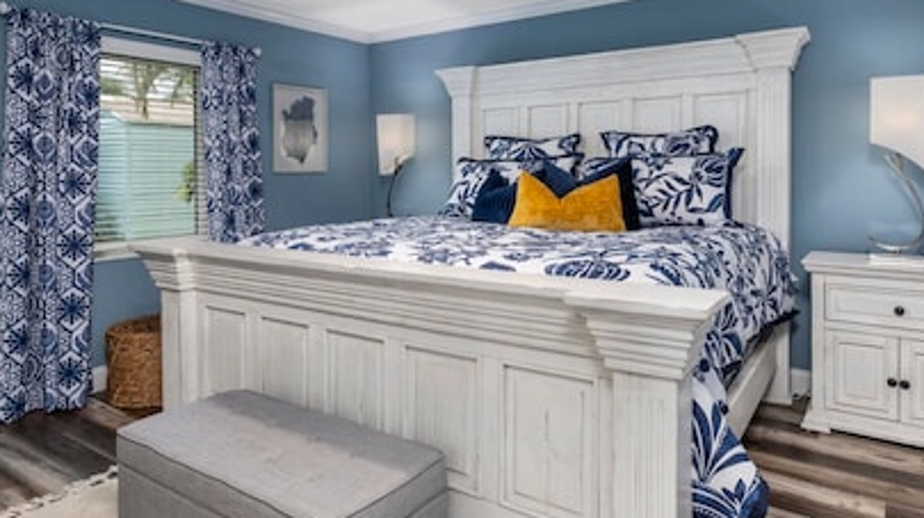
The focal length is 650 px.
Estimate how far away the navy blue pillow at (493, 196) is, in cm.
339.5
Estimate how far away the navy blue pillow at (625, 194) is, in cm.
314.5
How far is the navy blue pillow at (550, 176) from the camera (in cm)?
331.2
